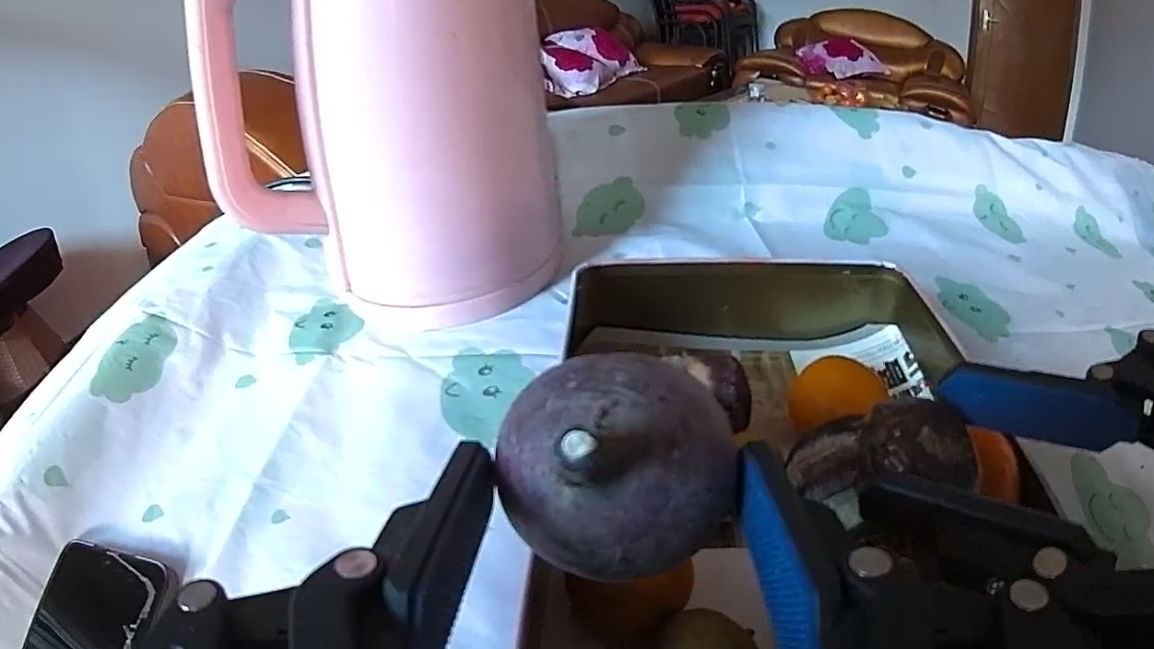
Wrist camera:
### Does moving the tall pink kettle located at column 425, row 87 a short way to the left in the image take it farther from the round purple fruit located at column 618, row 465?
yes

### Slicing the image top to bottom at a point between the tall pink kettle located at column 425, row 87 and the round purple fruit located at column 618, row 465, would the round purple fruit located at column 618, row 465 be in the left or right half?
right

### If the only one of the round purple fruit located at column 618, row 465 and the tall pink kettle located at column 425, row 87 left unmoved is the one nearest the lens, is the tall pink kettle located at column 425, row 87 left unmoved?
no

### With equal real widths, which would appear narrower in the image: the round purple fruit located at column 618, row 465 or the tall pink kettle located at column 425, row 87?
the tall pink kettle

### If detections are sorted by top-left-origin y in ascending order, which comes first, the round purple fruit located at column 618, row 465 or the tall pink kettle located at column 425, row 87?
the tall pink kettle

